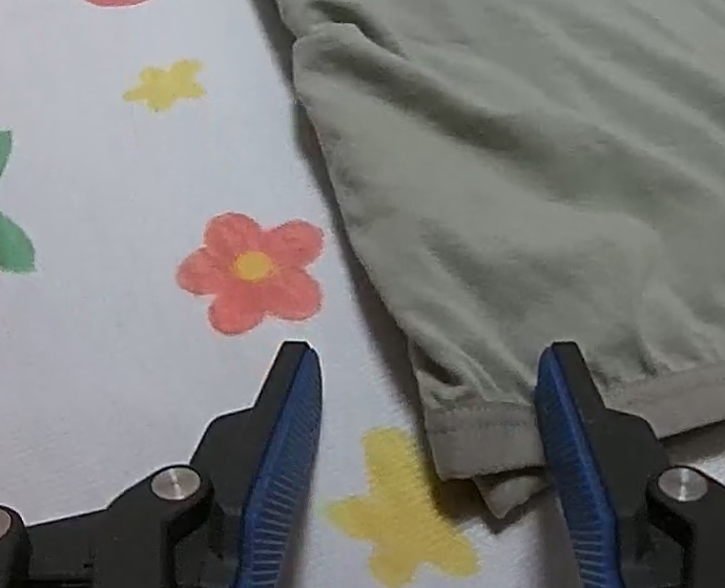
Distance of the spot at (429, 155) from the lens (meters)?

0.162 m

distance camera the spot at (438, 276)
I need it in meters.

0.142 m

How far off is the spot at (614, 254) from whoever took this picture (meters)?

0.148 m

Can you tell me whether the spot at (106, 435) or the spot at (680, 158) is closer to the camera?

the spot at (106, 435)

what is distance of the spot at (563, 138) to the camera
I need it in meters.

0.165 m

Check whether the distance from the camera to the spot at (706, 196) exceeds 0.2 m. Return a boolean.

false

